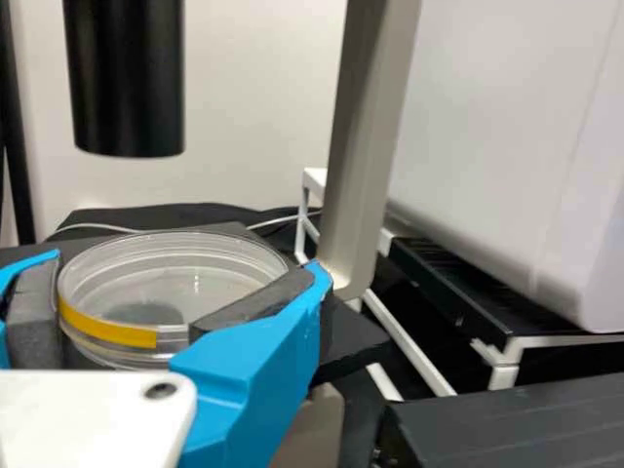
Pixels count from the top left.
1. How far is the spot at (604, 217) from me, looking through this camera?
The spot at (604, 217) sits about 234 millimetres away.
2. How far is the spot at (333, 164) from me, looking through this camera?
The spot at (333, 164) sits about 286 millimetres away.
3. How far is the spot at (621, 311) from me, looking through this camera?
The spot at (621, 311) sits about 268 millimetres away.
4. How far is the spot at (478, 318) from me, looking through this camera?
The spot at (478, 318) sits about 309 millimetres away.
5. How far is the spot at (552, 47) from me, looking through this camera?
The spot at (552, 47) sits about 256 millimetres away.
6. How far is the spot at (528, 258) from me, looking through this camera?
The spot at (528, 258) sits about 278 millimetres away.
